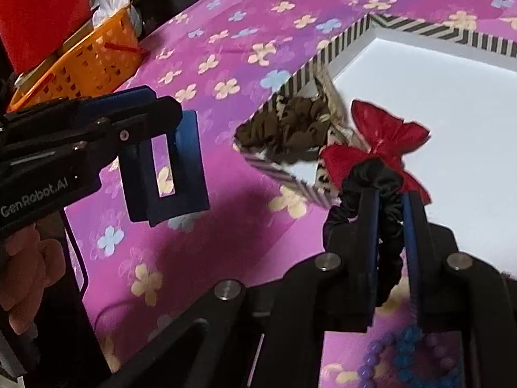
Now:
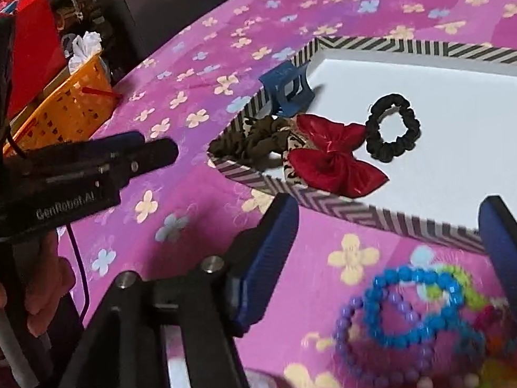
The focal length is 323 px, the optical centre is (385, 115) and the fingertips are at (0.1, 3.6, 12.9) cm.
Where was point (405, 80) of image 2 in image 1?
[464, 76]
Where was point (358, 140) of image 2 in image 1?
[414, 144]
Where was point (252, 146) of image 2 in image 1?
[287, 136]
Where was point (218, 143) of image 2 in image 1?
[248, 132]
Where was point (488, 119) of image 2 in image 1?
out of view
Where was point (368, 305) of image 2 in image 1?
[403, 346]
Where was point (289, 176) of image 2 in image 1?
[320, 179]
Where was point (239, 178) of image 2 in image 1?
[267, 172]
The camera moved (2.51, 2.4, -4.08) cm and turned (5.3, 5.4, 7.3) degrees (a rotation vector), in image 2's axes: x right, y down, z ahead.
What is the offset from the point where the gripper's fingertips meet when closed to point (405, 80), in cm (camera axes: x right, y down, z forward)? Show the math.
Match in image 1: (464, 76)
Lens distortion: too large to triangulate
Depth ≈ 37.7 cm
Right of the camera = (x - centre x) × depth / focal length = (405 - 385) × 37.7 / 323 = 2.3 cm
Down from the camera = (y - centre y) × depth / focal length = (80 - 115) × 37.7 / 323 = -4.1 cm
From the fingertips = (right, down, depth) - fingertips = (2.3, -4.1, 37.7) - (0.1, 3.6, 12.9) = (2.2, -7.7, 24.8) cm
If I closed now, would that point be between the fingertips? no
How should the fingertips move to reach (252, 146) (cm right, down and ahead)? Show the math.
Match in image 1: (287, 136)
Lens distortion: small
With the camera's turn undone = (287, 136) rotated by (-5.3, -5.4, -7.3) degrees = (257, 182)
Shift in y = 182 - 146 = 36 px
Pixels from centre = 182 - 115 = 67 px
Depth = (focal length × move down - pixels from centre × move ahead) / shift = (323 × 2.4 - 67 × (-4.08)) / 36 = (775.2 - (-273.36)) / 36 = 1048.56 / 36 = 29.1 cm
Right of the camera ≈ -12.8 cm
Down from the camera ≈ 3.0 cm
From the fingertips = (right, down, depth) - fingertips = (-12.8, 3.0, 29.1) - (0.1, 3.6, 12.9) = (-12.9, -0.6, 16.2) cm
If I closed now, would that point be between the fingertips? no
